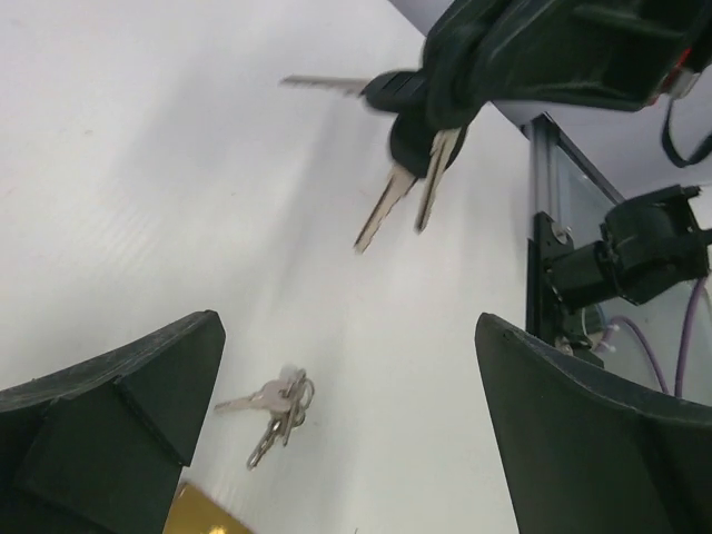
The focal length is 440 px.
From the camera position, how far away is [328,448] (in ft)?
0.834

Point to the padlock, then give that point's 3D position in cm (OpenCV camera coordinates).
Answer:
(207, 513), at (-6.8, 10.7, 19.1)

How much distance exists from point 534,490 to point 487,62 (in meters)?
0.105

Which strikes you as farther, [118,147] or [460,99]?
[118,147]

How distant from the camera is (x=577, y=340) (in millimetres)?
457

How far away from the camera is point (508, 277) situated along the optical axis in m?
0.443

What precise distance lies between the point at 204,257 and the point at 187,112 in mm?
102

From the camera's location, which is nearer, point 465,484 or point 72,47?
point 72,47

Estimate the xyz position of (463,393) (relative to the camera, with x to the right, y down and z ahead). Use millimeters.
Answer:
(80, 95, 340)

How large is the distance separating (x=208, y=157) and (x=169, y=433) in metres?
0.208

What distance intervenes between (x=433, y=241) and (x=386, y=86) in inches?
10.41

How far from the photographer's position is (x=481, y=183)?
0.481 meters

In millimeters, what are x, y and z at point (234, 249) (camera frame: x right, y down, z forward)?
(-77, -13, 265)

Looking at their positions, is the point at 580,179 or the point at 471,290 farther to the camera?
the point at 580,179

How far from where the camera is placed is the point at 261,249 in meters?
0.277

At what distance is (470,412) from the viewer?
0.337 metres

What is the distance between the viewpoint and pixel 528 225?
0.513 m

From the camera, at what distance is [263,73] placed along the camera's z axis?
338 millimetres
